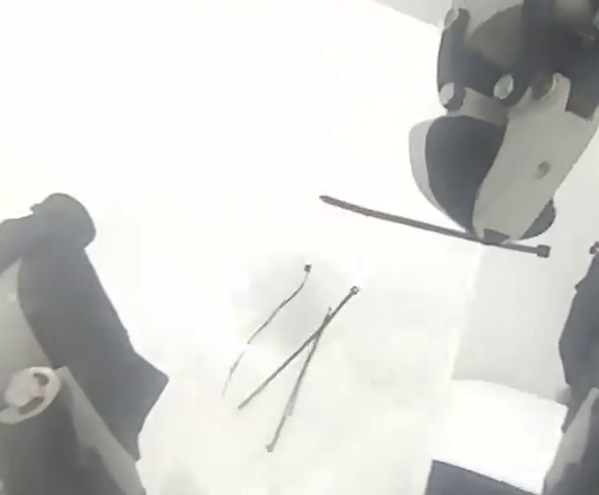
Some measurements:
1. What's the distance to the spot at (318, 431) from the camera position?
About 291 mm
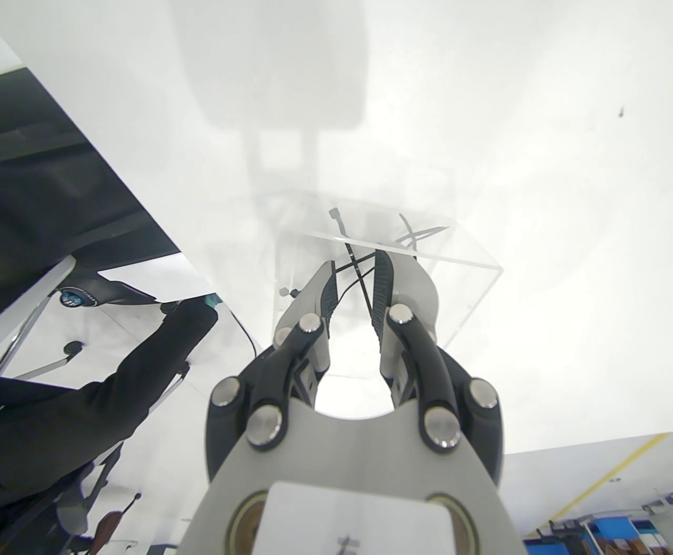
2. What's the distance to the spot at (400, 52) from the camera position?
About 91 mm
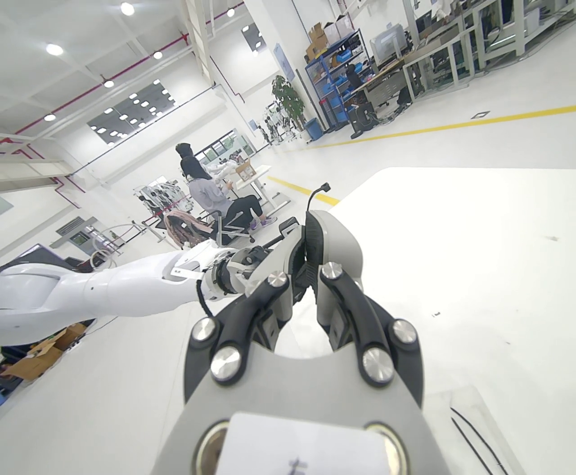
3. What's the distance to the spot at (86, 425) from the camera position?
About 1540 mm
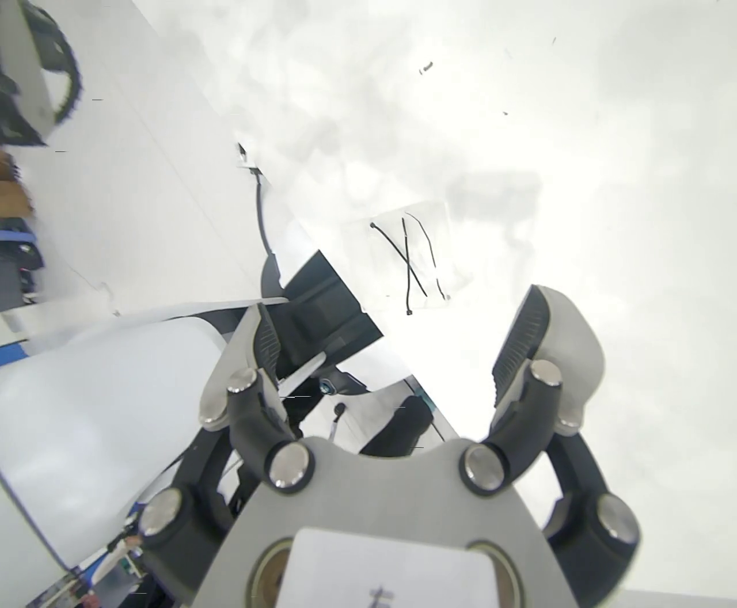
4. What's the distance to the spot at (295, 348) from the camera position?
About 699 mm
